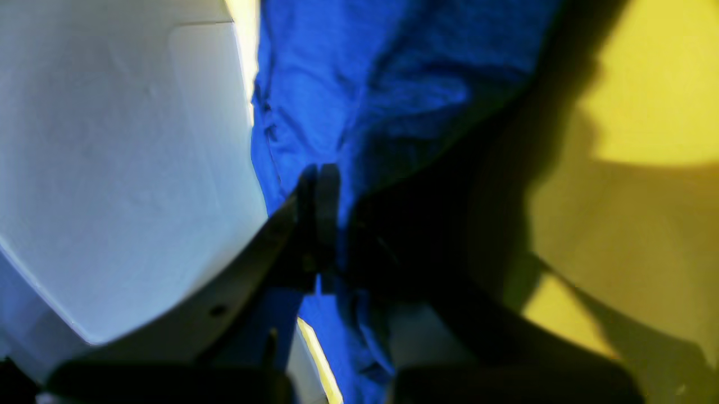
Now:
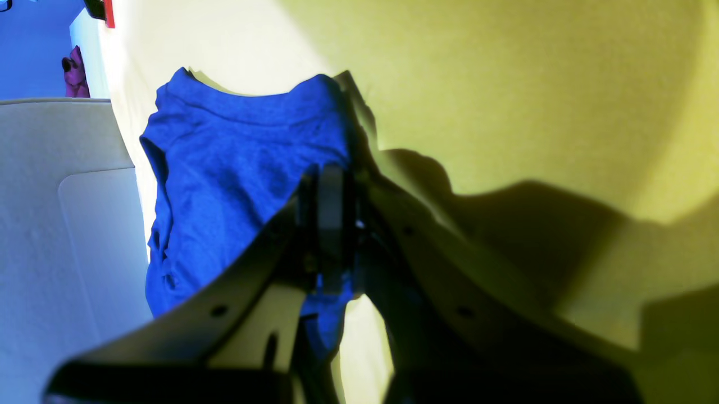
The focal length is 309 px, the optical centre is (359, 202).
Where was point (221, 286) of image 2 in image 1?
on the gripper
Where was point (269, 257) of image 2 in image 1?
on the gripper
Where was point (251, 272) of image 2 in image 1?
on the gripper
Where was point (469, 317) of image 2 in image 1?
on the gripper
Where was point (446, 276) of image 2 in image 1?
on the gripper
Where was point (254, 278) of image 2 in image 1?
on the gripper
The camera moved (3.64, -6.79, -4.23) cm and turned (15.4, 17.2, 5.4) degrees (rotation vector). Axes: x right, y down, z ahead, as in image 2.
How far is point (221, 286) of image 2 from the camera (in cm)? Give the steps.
In image 1: it moves with the camera, so can't triangulate
Depth ~ 6.5 cm
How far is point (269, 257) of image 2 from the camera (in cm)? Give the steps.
In image 1: it moves with the camera, so can't triangulate
Depth ~ 7.4 cm
